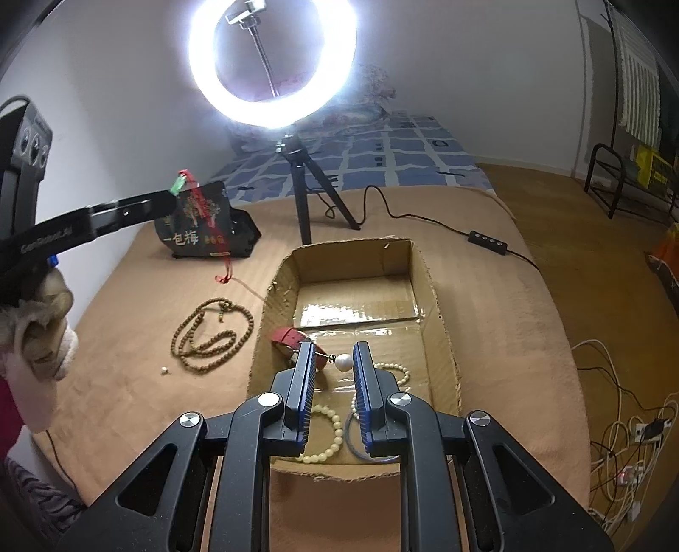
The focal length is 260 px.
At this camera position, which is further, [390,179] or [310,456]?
[390,179]

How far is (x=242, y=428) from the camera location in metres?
0.06

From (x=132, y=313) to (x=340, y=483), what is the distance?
47.3 cm

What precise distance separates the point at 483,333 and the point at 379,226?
0.858 feet

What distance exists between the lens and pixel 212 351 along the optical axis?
310 mm

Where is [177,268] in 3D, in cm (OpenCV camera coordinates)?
(-32.8, -2.9, 47.6)

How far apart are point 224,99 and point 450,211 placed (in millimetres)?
442

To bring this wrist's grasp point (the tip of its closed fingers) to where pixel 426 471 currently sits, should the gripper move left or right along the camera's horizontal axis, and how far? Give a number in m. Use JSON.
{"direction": "right", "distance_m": 0.020}

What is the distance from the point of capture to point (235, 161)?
1.04 m

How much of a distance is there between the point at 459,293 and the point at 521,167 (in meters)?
1.67

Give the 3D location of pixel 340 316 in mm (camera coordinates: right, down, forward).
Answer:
(7, 42, 317)

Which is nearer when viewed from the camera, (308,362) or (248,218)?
(308,362)

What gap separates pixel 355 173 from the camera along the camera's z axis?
0.67 meters

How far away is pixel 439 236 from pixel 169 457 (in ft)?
1.43

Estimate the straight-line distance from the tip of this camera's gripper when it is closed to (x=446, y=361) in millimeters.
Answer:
126

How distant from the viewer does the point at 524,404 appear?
0.20 metres

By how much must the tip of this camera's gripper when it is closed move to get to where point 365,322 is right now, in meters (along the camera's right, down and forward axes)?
(0.036, 0.012, 0.174)

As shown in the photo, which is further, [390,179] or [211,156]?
[211,156]

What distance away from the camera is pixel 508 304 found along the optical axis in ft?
0.94

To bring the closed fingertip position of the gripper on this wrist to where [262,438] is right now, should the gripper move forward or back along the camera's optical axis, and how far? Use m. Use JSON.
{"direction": "back", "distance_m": 0.070}

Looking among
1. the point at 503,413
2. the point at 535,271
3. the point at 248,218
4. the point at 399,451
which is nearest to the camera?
the point at 399,451

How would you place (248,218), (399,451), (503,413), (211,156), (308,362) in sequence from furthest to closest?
(211,156) → (248,218) → (503,413) → (308,362) → (399,451)

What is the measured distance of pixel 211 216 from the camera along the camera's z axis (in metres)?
0.42

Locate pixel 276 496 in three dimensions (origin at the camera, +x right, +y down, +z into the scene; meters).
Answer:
(-0.055, 0.203, 0.181)

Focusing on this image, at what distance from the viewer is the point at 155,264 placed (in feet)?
1.66

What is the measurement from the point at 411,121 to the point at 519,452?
140.9cm

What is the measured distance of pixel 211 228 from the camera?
0.43 meters
